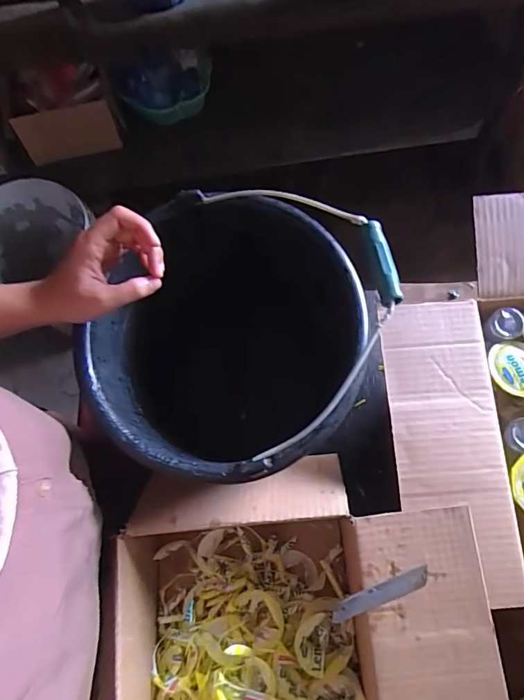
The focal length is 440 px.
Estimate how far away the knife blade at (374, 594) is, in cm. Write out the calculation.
Opposite edges: (331, 614), (428, 574)
Physical size ≈ 10.2 cm
Apparent size = √((428 - 331)² + (614 - 574)²) = 105 px
Depth = focal length · physical size / apparent size = 440 · 10.2 / 105 = 42.7 cm
